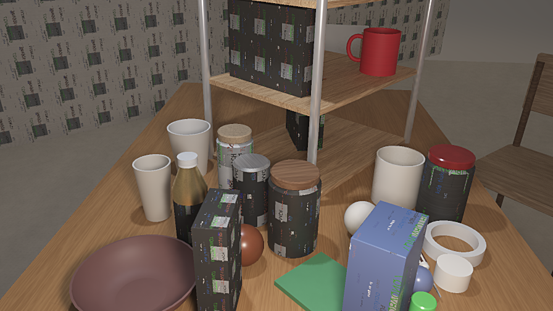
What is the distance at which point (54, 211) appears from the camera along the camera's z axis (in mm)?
2093

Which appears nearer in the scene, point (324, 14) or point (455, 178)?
point (324, 14)

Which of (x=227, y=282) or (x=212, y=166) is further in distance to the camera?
(x=212, y=166)

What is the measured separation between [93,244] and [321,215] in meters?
0.406

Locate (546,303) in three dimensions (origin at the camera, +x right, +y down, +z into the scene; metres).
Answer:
(0.393, 0.215, 0.616)

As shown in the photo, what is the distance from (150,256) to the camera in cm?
66.1

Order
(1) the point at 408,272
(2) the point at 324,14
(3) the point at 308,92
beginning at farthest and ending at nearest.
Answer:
(3) the point at 308,92, (2) the point at 324,14, (1) the point at 408,272

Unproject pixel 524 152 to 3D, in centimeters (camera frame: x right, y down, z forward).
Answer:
(102.3, -1.4, 174.8)

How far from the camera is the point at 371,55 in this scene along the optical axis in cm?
95.1

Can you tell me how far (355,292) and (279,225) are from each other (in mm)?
198

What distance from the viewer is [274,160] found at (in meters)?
0.981

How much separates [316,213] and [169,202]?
0.925 feet

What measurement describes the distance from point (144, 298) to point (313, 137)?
15.01 inches

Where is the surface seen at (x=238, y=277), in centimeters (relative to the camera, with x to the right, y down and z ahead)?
(-5.3, 17.1, 59.5)

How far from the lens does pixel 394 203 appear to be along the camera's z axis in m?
0.814

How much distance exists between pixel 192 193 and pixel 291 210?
15.1 cm

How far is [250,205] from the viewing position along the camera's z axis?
73.7 cm

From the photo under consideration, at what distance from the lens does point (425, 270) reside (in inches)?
24.08

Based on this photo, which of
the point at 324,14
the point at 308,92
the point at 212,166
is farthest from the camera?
the point at 212,166

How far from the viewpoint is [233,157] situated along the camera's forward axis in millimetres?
760

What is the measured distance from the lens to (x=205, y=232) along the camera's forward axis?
486mm

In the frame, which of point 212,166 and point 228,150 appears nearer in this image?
point 228,150

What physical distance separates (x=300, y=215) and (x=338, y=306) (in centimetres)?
14.1
